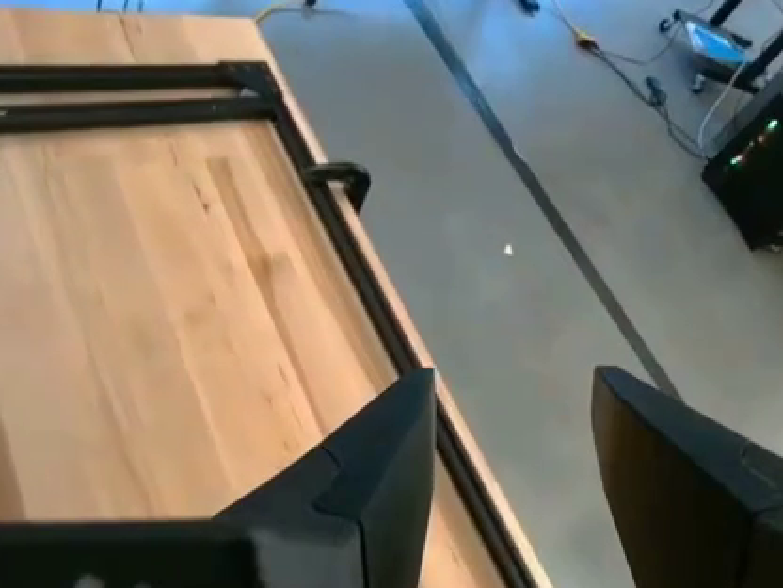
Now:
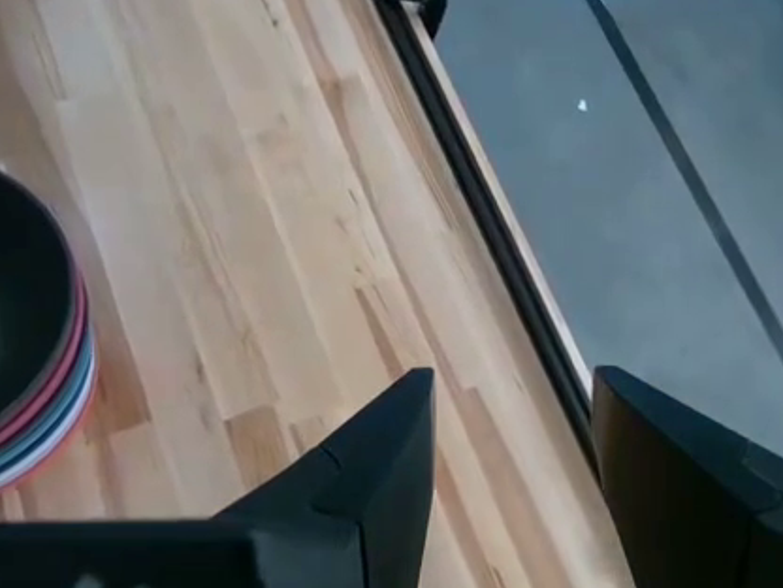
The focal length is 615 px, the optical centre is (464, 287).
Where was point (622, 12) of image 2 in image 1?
[538, 164]
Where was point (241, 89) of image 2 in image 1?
[171, 272]
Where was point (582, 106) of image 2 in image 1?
[508, 250]
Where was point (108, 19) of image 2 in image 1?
[38, 211]
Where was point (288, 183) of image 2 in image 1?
[216, 363]
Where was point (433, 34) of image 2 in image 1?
[358, 210]
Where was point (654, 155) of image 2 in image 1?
[578, 292]
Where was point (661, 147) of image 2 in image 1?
[584, 285]
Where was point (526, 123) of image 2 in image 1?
[455, 268]
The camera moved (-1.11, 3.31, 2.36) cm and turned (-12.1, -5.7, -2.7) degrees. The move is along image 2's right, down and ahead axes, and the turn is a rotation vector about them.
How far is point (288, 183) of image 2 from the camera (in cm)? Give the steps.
Match in image 1: (216, 363)
Lens distortion: small
Without the rotation = (216, 363) rotated by (12.1, 5.7, 2.7) degrees = (285, 222)
Disparity in y = 222 − 183 = 39 px
Pixels from centre = 222 − 287 = -65 px
Depth = (focal length × move down − pixels from centre × move ahead) / disparity = (615 × 3.31 − (-65) × 2.36) / 39 = (2035.65 − (-153.4)) / 39 = 2189.05 / 39 = 56.1 cm
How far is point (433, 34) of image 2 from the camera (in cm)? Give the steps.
Match in image 1: (358, 210)
Lens distortion: small
Without the rotation = (358, 210) rotated by (12.1, 5.7, 2.7) degrees = (424, 70)
Disparity in y = 70 − 34 = 36 px
Pixels from centre = 70 − 287 = -217 px
Depth = (focal length × move down − pixels from centre × move ahead) / disparity = (615 × 3.31 − (-217) × 2.36) / 36 = (2035.65 − (-512.12)) / 36 = 2547.77 / 36 = 70.8 cm
